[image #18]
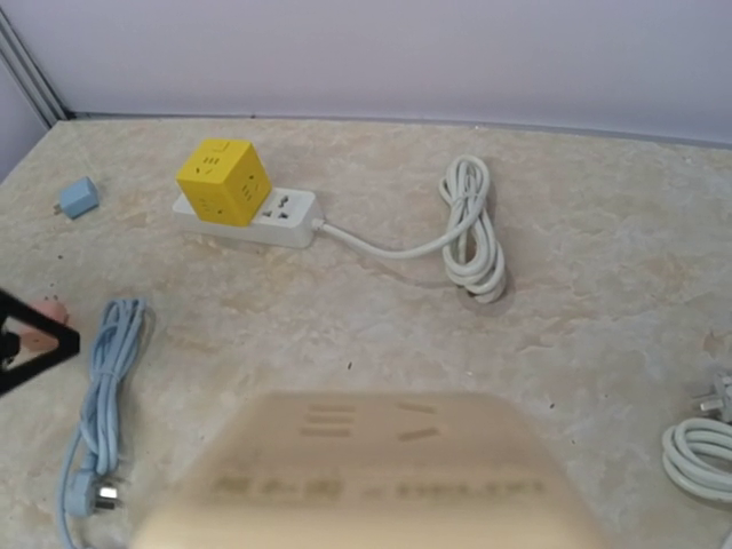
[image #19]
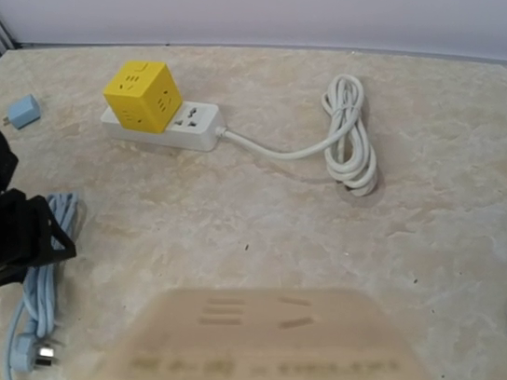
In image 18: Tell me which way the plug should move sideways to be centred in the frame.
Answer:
right
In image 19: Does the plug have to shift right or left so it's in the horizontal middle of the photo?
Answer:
right
